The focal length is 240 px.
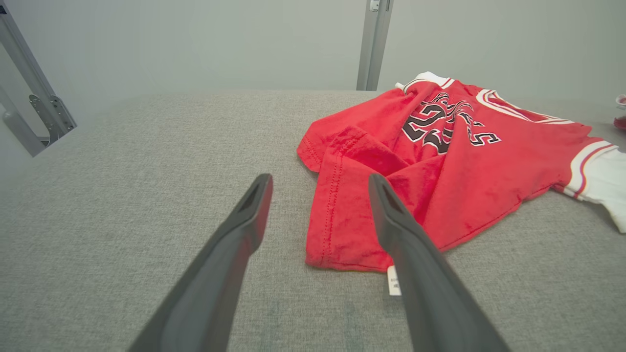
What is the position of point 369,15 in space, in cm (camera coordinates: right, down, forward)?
(14.7, -40.5, 63.7)

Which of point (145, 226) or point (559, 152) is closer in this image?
point (145, 226)

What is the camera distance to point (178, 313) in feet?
0.175

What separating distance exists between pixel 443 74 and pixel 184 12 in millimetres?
767

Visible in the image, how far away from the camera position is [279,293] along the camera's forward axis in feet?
0.525

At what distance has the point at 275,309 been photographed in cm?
15.3

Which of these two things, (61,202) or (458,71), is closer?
(61,202)

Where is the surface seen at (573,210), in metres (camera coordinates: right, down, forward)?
(0.244, 0.043, 0.212)

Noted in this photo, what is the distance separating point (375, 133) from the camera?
26.8 centimetres

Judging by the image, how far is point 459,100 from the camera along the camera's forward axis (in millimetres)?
355

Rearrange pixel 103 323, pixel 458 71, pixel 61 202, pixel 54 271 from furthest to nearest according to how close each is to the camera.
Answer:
pixel 458 71 → pixel 61 202 → pixel 54 271 → pixel 103 323

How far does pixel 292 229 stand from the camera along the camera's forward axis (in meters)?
0.195

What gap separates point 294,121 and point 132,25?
641 millimetres

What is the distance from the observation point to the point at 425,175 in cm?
21.0

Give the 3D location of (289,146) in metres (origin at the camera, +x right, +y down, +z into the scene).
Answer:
(-0.029, -0.022, 0.278)

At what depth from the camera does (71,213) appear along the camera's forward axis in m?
0.202

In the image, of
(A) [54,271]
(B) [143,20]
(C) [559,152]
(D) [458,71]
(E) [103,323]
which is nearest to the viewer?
(E) [103,323]

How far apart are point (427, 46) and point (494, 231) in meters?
0.670

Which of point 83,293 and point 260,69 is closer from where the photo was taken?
point 83,293

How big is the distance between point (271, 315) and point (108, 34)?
0.860 metres

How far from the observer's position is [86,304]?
14.9 cm

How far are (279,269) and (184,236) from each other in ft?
0.269

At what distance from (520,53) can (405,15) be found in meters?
0.396
